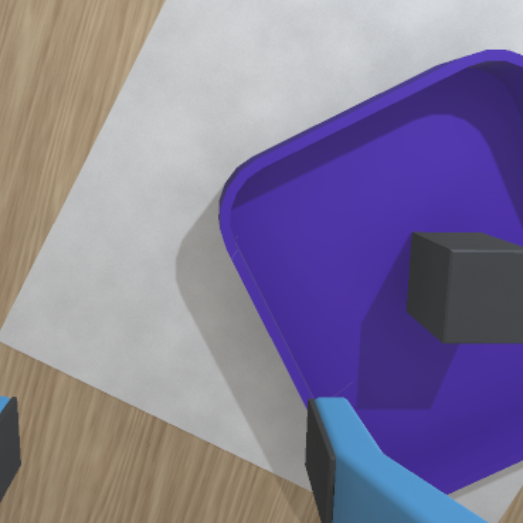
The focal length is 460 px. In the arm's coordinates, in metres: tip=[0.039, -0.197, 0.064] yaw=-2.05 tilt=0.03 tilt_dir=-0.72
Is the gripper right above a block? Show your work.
Block: at (469, 287)
Where the gripper would land: (187, 264)
Offset right in the image ≈ 0.130 m
Offset up in the image ≈ 0.002 m
Image right, in the arm's axes = (cos(yaw), sin(yaw)) = (cos(-2.05), sin(-2.05)) = (-0.461, -0.887)
Image up, in the arm's axes = (-sin(yaw), cos(yaw)) = (0.887, -0.461)
Move = offset right * image right + offset up * image up = 0.130 * (-0.461, -0.887) + 0.002 * (0.887, -0.461) = (-0.058, -0.116) m
New position = tip + move = (0.039, -0.197) + (-0.058, -0.116) = (-0.019, -0.313) m
Length of the move = sqrt((-0.058)^2 + (-0.116)^2) = 0.130 m
Lined up (within 0.02 m)? 0.130 >= 0.02, so no
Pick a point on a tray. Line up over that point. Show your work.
Tray: at (357, 254)
Where the gripper would land: (187, 264)
Offset right in the image ≈ 0.091 m
Offset up in the image ≈ 0.007 m
Image right, in the arm's axes = (cos(yaw), sin(yaw)) = (cos(-2.05), sin(-2.05)) = (-0.461, -0.887)
Image up, in the arm's axes = (-sin(yaw), cos(yaw)) = (0.887, -0.461)
Move = offset right * image right + offset up * image up = 0.091 * (-0.461, -0.887) + 0.007 * (0.887, -0.461) = (-0.036, -0.084) m
New position = tip + move = (0.039, -0.197) + (-0.036, -0.084) = (0.003, -0.281) m
Length of the move = sqrt((-0.036)^2 + (-0.084)^2) = 0.091 m
Lined up already (within 0.02 m)? 0.091 >= 0.02, so no
